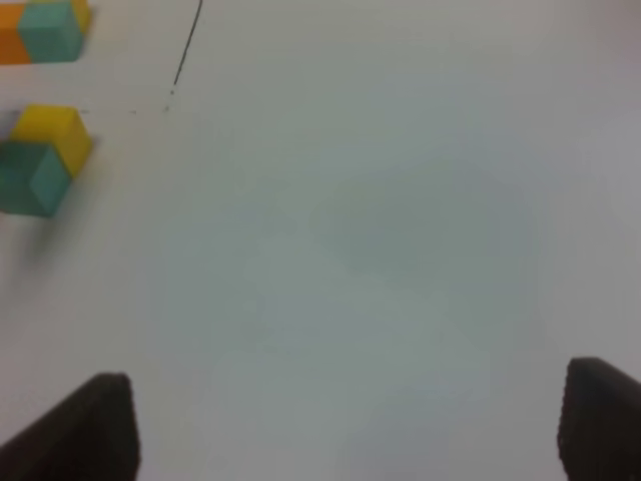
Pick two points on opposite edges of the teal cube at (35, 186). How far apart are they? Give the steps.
Real size ~ 5.0 cm
Endpoints: (35, 143), (35, 215)
Size in pixels = 215 - 143 = 72 px
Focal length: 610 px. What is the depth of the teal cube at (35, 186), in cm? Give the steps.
Depth = focal length * real size / size in pixels = 610 * 5.0 / 72 = 42.4 cm
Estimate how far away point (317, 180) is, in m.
0.458
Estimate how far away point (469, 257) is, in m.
0.414
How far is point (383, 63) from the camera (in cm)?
54.8
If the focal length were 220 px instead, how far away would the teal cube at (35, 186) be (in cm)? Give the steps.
Depth = focal length * real size / size in pixels = 220 * 5.0 / 72 = 15.3 cm
